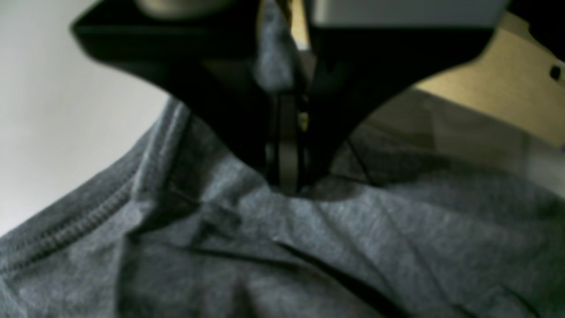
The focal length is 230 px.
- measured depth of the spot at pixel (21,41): 17.7 centimetres
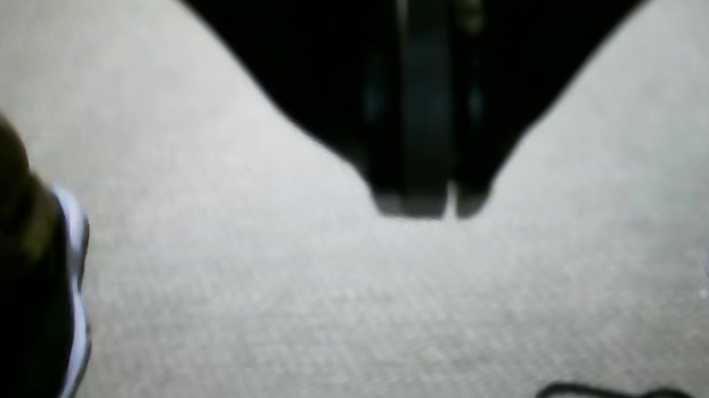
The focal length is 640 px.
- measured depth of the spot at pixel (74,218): 78.7 centimetres
